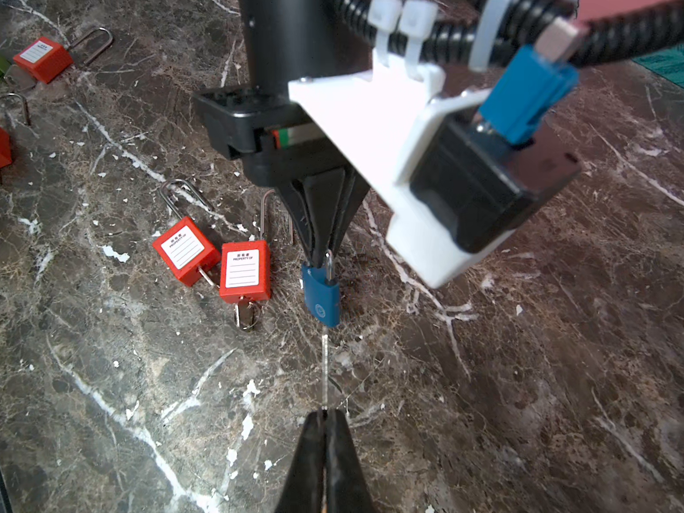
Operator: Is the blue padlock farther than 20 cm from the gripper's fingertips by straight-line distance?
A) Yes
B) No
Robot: B)
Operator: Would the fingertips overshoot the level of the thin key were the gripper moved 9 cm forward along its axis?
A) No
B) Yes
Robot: A)
